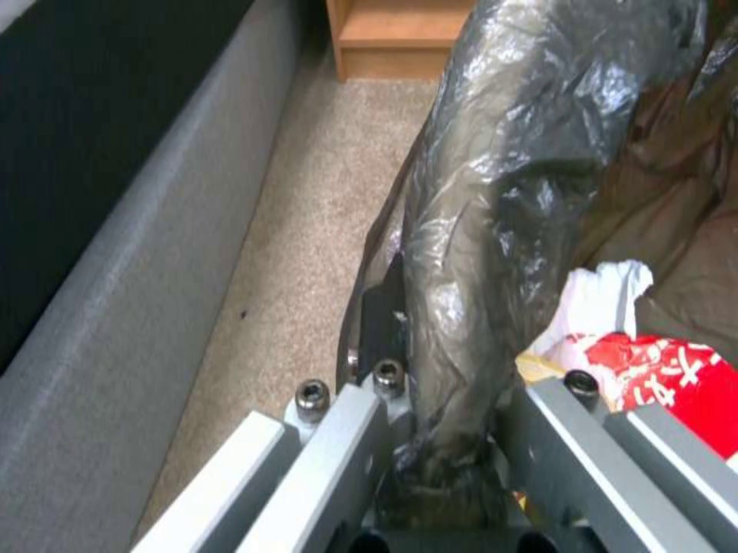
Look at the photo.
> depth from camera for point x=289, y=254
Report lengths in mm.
about 576 millimetres
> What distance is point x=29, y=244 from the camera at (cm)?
about 28.4 centimetres
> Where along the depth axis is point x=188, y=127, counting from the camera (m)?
about 0.431 metres
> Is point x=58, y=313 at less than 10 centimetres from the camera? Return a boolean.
false
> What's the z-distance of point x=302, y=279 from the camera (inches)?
about 21.8 inches
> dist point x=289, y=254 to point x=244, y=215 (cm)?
about 8.5 centimetres
